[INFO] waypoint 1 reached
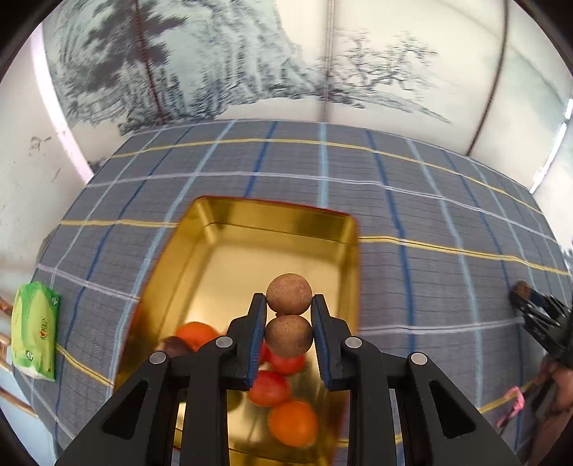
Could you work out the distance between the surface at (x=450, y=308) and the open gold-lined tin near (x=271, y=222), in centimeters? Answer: 23.5
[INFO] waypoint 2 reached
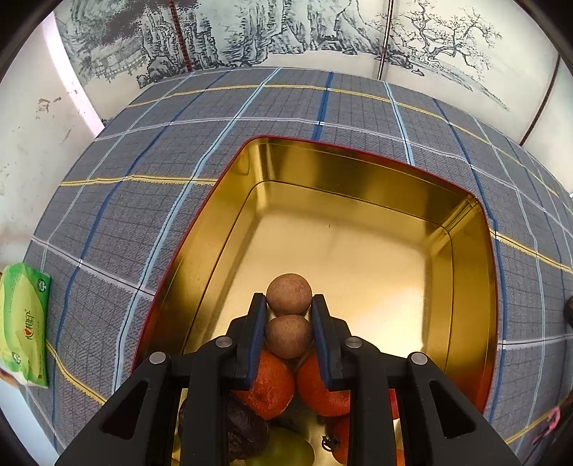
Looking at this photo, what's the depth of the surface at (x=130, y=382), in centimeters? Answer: 4.6
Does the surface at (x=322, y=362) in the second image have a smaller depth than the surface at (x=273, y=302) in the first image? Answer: Yes.
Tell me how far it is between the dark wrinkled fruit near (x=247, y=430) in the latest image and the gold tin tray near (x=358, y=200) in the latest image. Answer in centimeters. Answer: 16.7
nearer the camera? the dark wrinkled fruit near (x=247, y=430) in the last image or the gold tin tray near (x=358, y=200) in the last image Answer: dark wrinkled fruit
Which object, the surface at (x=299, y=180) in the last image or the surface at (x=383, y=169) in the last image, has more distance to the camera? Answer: surface at (x=299, y=180) in the last image
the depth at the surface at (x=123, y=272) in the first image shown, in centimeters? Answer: 22.3
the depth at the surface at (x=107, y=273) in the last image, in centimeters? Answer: 14.6
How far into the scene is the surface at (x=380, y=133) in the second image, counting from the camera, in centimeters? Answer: 21.7
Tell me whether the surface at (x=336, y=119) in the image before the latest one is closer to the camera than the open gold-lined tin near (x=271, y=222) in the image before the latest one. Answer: No.
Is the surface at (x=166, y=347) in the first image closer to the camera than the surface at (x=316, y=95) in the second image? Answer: Yes.
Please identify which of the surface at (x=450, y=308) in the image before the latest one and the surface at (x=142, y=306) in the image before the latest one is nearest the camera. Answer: surface at (x=142, y=306) in the image before the latest one
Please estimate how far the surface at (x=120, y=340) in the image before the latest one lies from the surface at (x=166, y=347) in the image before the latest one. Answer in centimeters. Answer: 11.0
